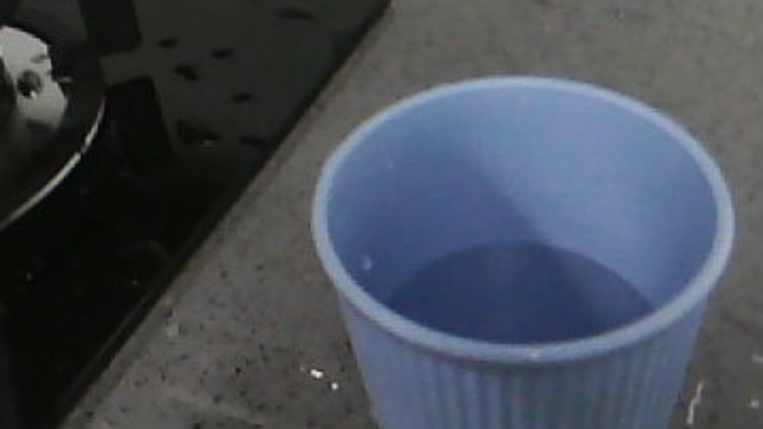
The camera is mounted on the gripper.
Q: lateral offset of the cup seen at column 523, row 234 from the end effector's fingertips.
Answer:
2.9 centimeters to the right.
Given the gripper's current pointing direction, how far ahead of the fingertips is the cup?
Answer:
13.0 centimeters.
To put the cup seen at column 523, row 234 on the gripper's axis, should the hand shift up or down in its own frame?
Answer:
Down.
